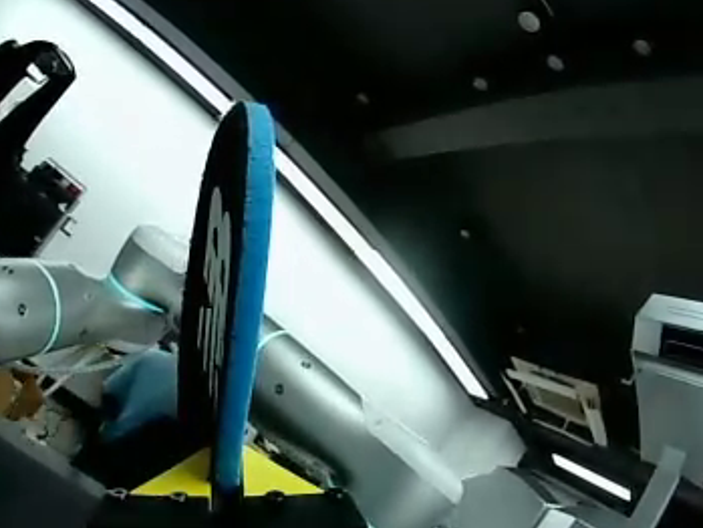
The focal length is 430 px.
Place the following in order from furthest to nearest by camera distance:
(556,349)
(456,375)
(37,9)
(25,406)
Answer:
1. (456,375)
2. (556,349)
3. (37,9)
4. (25,406)

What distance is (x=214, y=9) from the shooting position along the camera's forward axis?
8.639 feet

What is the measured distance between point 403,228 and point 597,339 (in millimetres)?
2085

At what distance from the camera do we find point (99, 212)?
2.56m

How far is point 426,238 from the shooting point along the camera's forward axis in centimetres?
378.7

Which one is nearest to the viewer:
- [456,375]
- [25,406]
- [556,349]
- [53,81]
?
[53,81]

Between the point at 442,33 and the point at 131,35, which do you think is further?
the point at 131,35

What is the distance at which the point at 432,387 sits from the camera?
4472 millimetres

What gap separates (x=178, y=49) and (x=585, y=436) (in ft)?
15.28

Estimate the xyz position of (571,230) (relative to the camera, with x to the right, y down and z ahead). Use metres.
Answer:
(1.608, -0.248, 2.777)

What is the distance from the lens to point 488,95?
2.09 metres

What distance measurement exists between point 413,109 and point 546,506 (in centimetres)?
258.4

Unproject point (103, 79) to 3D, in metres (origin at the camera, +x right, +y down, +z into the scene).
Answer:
(-1.717, -1.409, 2.529)

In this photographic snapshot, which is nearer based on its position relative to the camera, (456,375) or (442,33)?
(442,33)

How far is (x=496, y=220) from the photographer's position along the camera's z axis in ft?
10.90

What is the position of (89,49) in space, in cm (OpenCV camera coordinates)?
(-182.3, -167.4, 244.9)

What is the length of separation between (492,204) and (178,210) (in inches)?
94.42

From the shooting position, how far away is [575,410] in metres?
3.24

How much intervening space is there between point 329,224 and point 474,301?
1.68m

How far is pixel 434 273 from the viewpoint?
12.671 ft

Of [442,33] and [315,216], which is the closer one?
[442,33]

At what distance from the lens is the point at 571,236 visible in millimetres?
2830

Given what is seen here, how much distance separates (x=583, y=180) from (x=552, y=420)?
8.469 ft
